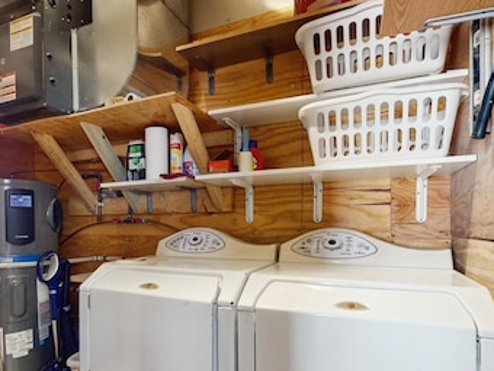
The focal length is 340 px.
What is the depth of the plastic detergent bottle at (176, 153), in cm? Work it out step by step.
Opposite edges: (176, 132), (176, 174)
Physical span ~ 21.6 cm
Apparent span = 174 - 132 = 42 px
Depth = focal length * physical span / apparent span = 340 * 21.6 / 42 = 174.9 cm
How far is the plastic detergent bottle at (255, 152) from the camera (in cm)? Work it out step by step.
Opposite edges: (253, 139), (259, 169)
Physical span ~ 14.8 cm
Apparent span = sqrt((259 - 253)**2 + (169 - 139)**2) = 31 px
Depth = focal length * physical span / apparent span = 340 * 14.8 / 31 = 162.3 cm
